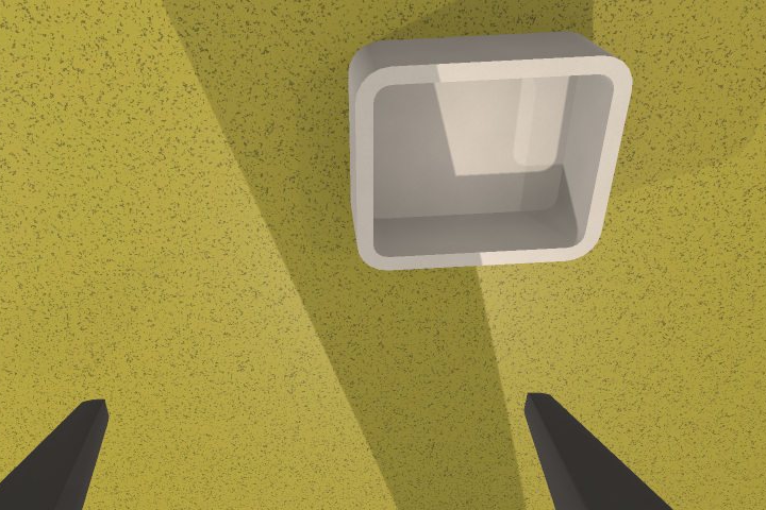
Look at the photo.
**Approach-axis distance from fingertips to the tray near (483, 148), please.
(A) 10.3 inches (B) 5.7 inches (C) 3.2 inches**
(B)

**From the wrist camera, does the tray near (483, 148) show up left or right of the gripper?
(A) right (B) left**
(A)

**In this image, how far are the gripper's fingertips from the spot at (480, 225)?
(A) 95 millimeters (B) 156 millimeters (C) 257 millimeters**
(B)

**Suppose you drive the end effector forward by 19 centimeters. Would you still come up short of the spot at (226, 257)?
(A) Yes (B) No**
(B)

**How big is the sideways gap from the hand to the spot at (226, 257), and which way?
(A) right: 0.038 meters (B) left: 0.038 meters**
(B)

